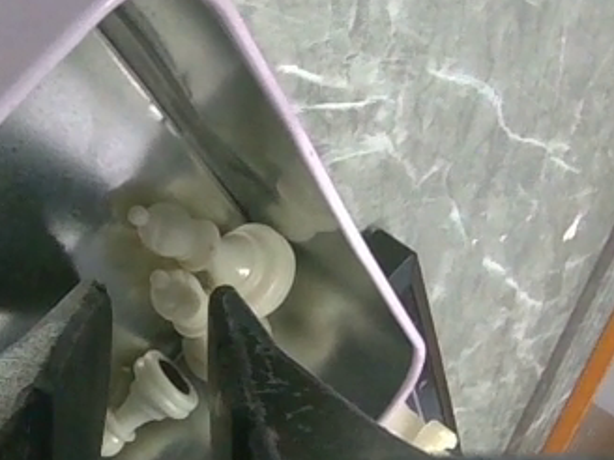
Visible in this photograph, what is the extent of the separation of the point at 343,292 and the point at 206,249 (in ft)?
0.088

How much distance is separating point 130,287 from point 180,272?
1.1cm

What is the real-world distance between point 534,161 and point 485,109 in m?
0.051

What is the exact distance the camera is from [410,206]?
237mm

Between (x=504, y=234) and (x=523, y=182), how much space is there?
0.021 metres

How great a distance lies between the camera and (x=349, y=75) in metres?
0.185

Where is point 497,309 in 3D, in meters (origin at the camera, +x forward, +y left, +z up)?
(0.328, -0.072, -0.030)

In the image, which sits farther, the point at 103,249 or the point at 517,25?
the point at 517,25

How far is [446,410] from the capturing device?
28.8 centimetres

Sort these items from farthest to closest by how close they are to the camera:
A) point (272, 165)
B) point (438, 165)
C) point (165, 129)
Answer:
point (438, 165) → point (165, 129) → point (272, 165)

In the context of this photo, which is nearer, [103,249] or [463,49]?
[103,249]

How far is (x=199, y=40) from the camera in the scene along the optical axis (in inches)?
3.42

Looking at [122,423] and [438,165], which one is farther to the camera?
[438,165]

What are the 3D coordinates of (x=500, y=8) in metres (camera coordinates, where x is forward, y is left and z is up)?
(0.219, -0.050, 0.058)

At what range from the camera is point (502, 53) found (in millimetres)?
232

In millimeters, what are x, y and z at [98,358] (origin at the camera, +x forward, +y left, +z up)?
(127, 33, -20)

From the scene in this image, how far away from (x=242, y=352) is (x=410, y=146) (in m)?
0.124

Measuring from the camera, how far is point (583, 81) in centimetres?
28.1

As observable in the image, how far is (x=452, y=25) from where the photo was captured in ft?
0.676

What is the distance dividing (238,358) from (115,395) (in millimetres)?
67

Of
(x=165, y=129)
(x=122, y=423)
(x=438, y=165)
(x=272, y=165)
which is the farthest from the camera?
(x=438, y=165)

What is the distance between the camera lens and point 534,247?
324mm

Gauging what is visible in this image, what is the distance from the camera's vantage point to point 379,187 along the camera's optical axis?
0.717 ft
